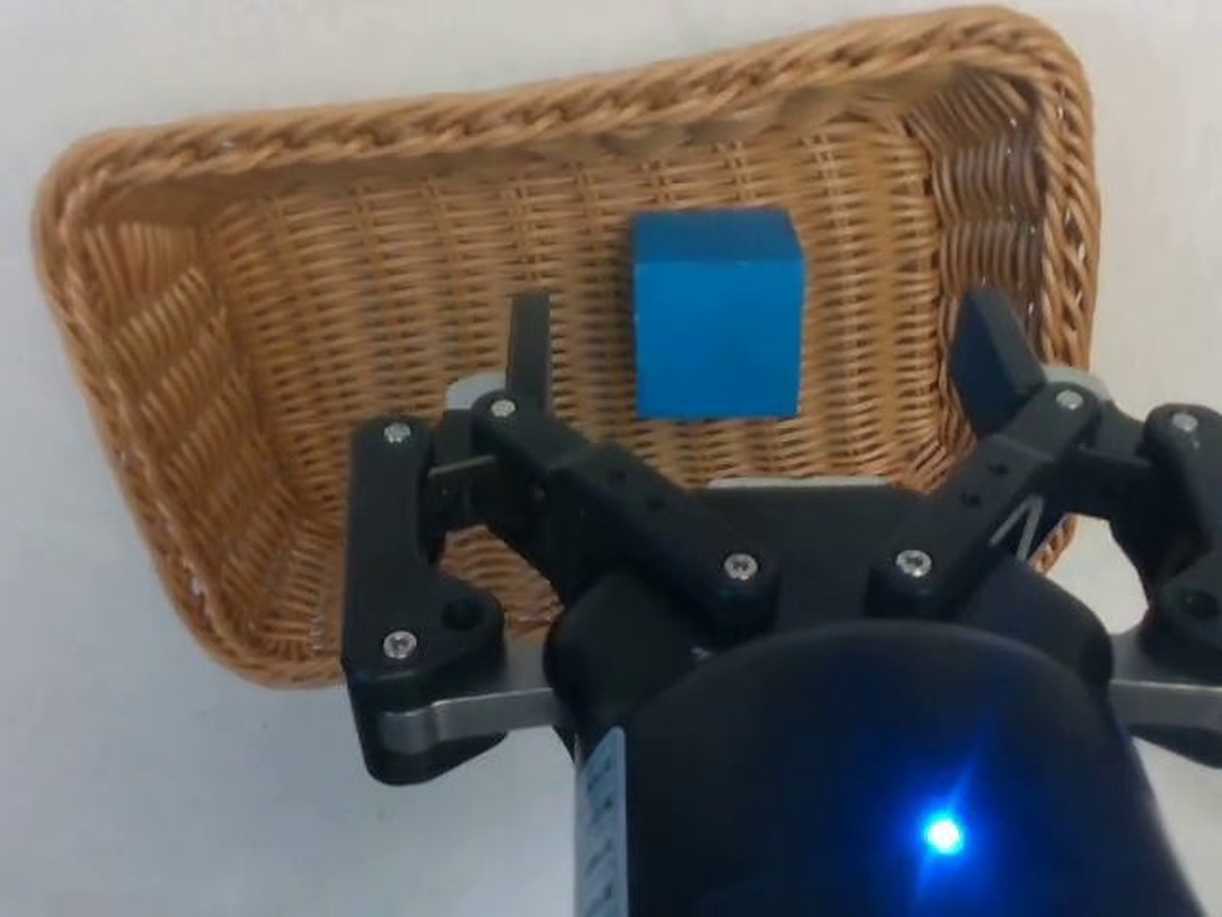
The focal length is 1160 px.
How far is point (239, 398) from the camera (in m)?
0.40
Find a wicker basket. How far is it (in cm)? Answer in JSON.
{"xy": [270, 277], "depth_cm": 38.2}
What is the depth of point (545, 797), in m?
0.53
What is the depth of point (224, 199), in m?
0.36
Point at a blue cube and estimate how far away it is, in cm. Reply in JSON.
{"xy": [718, 276], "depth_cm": 33.0}
